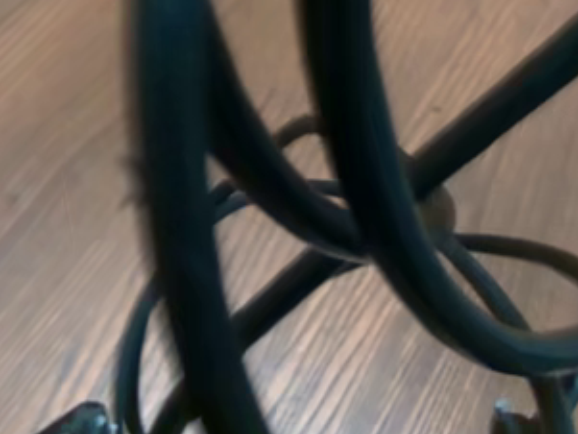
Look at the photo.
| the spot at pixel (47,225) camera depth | 450 mm |
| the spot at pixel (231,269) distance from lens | 430 mm |
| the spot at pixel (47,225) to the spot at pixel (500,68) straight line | 398 mm |
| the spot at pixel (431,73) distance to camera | 543 mm |
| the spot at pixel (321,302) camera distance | 417 mm |
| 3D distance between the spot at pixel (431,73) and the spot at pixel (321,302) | 244 mm |
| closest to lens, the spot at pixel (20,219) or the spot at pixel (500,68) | the spot at pixel (20,219) |
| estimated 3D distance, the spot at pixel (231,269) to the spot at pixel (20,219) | 158 mm |
